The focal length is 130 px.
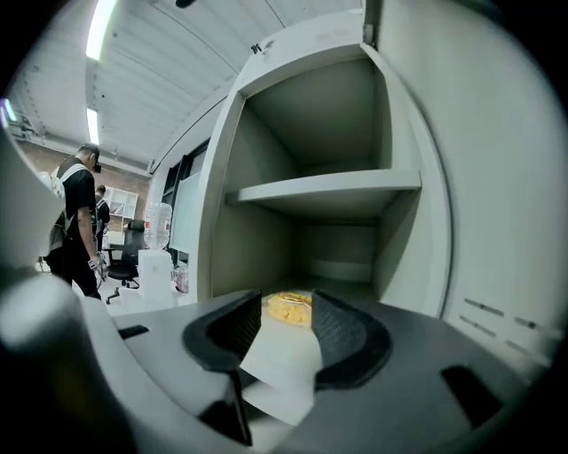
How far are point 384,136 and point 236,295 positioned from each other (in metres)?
0.35

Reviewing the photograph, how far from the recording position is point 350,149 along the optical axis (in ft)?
1.26

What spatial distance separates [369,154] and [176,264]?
2.97m

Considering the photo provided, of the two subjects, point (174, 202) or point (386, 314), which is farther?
point (174, 202)

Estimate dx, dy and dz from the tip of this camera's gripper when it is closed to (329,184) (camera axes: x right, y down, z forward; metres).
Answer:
(0.060, -0.100, 0.042)

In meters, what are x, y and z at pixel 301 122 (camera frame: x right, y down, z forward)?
(0.044, -0.258, 0.289)

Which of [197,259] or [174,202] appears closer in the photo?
[197,259]

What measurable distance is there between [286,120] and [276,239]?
1.061 feet

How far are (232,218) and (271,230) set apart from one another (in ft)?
0.45

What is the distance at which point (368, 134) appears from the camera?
0.30m

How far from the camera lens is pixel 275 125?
30.0cm

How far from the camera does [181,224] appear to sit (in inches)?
75.50

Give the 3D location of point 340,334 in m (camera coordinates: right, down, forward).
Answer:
(0.033, 0.065, 0.063)

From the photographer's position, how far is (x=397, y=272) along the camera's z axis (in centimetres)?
16.9

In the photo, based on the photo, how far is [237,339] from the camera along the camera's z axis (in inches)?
2.46

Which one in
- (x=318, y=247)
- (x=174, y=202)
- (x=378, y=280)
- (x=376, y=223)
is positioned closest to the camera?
(x=378, y=280)

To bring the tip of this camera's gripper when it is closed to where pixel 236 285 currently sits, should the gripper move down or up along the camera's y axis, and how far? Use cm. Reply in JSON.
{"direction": "down", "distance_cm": 6.9}

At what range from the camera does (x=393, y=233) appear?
8.06 inches

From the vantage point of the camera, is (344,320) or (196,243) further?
(196,243)

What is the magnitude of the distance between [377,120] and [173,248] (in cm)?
298.8

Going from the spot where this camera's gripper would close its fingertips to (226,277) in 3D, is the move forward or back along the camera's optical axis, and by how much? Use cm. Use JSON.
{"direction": "forward", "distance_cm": 11.8}

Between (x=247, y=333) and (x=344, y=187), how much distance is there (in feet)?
0.53

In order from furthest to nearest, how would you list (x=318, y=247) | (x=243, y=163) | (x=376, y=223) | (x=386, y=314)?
(x=318, y=247)
(x=376, y=223)
(x=243, y=163)
(x=386, y=314)

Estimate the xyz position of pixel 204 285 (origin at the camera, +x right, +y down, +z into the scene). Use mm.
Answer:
(-115, 89, 168)

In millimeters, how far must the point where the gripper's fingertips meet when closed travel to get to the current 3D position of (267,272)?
258

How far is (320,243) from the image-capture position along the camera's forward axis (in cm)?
48.7

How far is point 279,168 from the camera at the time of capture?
383mm
